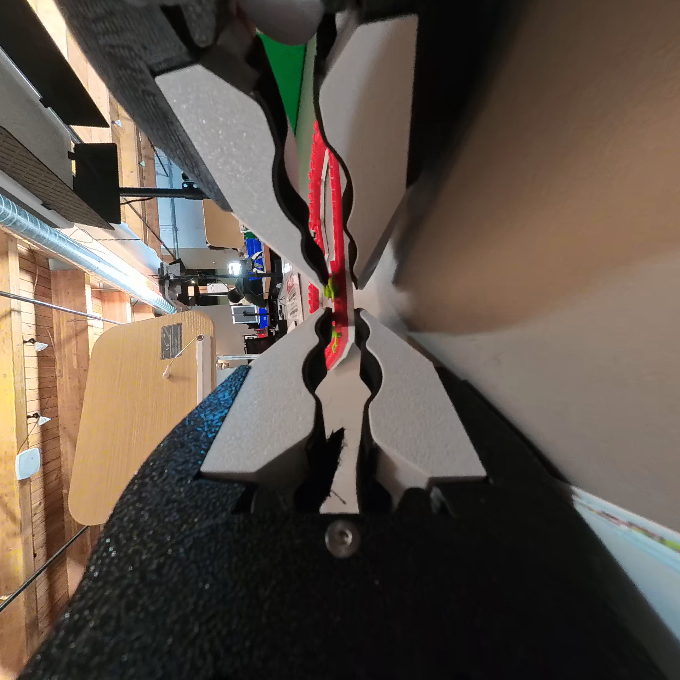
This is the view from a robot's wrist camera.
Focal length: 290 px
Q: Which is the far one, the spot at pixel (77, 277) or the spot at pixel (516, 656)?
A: The spot at pixel (77, 277) lies farther out.
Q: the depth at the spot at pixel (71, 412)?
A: Somewhere near 376.6 centimetres.
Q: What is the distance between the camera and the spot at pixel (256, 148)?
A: The spot at pixel (256, 148) sits about 8.6 centimetres away.
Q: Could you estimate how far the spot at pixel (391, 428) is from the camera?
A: 7.4 centimetres or so.
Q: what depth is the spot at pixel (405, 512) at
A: Looks like 5.6 centimetres.
